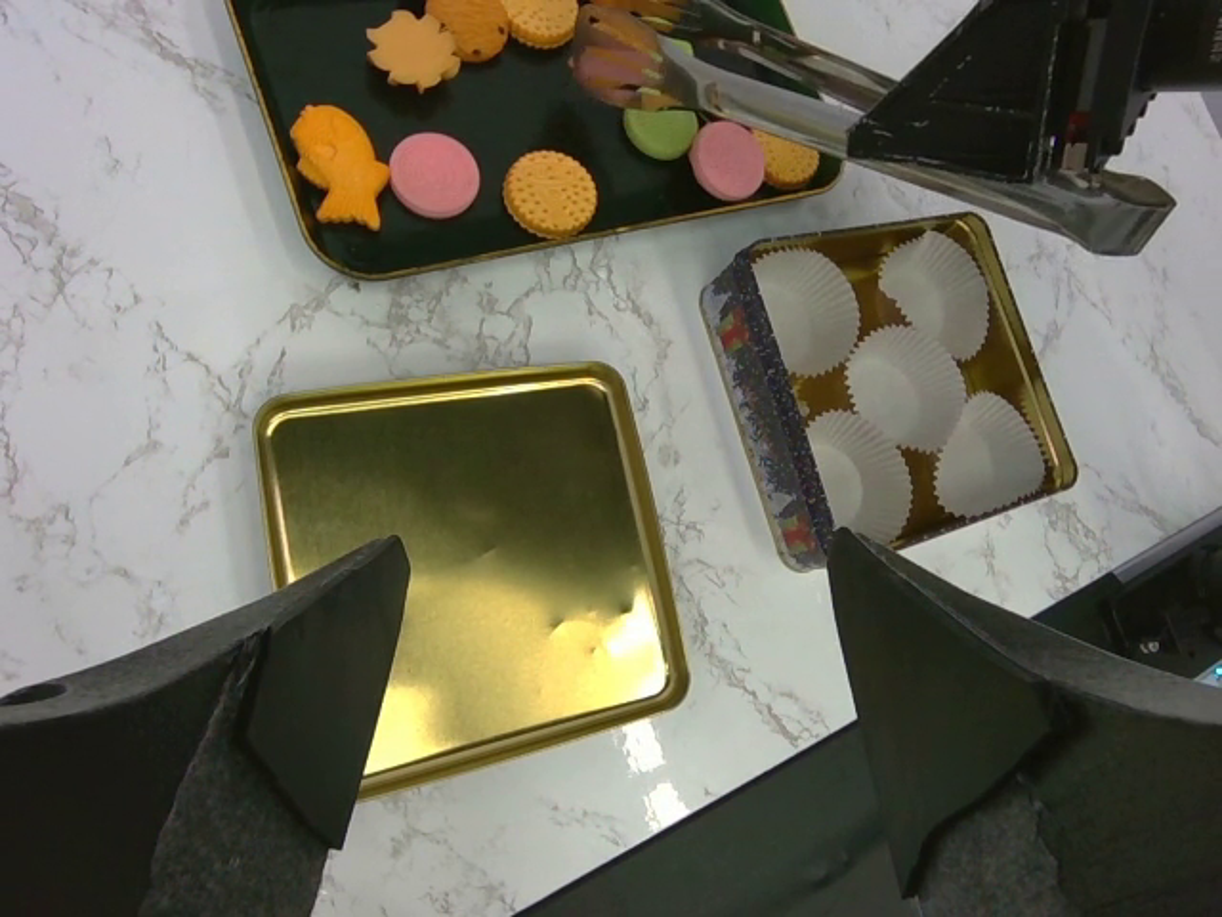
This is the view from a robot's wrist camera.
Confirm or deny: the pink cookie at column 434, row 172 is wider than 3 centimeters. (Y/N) Y
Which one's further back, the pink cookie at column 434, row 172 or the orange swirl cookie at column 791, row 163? the orange swirl cookie
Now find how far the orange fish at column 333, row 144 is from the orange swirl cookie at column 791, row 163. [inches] 10.1 inches
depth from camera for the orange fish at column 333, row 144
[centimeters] 35.1 centimeters
